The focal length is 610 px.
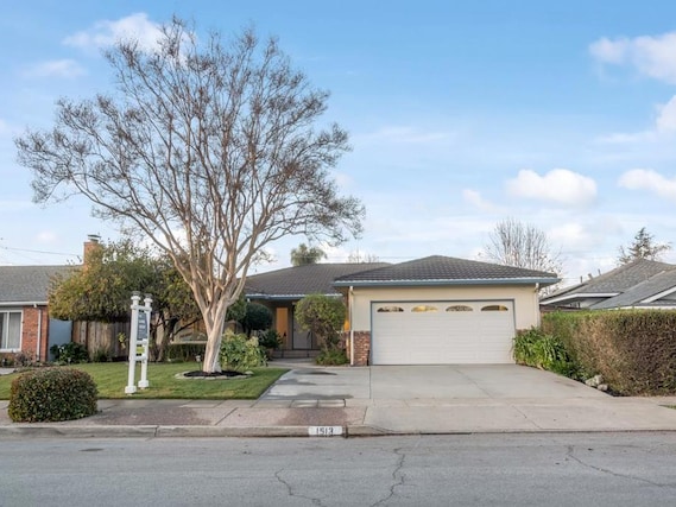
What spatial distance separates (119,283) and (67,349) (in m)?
4.60

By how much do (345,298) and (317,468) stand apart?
16.9m

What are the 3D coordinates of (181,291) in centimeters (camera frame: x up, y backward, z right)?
(-136, -2206, -561)

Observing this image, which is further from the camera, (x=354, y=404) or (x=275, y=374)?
(x=275, y=374)

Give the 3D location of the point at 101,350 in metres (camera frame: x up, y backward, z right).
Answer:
(-3.95, -25.06, -9.57)

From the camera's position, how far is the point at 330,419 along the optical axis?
428 inches

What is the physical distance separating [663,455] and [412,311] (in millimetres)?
13348

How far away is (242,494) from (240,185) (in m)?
11.3

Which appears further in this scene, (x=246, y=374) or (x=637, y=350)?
(x=246, y=374)

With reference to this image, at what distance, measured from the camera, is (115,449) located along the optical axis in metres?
9.14

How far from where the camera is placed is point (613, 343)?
13877 mm

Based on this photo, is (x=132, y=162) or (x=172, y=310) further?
(x=172, y=310)

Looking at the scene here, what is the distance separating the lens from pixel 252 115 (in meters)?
16.3

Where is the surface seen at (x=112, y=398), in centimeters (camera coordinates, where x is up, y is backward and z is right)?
(-321, -1371, -500)

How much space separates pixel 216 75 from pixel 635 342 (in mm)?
12254

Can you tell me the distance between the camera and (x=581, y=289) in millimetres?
30855

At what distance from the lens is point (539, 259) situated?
42176mm

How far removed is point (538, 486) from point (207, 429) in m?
5.85

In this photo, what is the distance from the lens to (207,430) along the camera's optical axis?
33.8 feet

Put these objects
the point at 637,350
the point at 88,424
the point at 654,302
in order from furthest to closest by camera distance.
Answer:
the point at 654,302
the point at 637,350
the point at 88,424

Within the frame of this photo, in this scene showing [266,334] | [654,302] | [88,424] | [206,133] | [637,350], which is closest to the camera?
[88,424]

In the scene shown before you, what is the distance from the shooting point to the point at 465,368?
62.0 feet

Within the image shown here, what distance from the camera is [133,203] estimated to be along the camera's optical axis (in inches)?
662
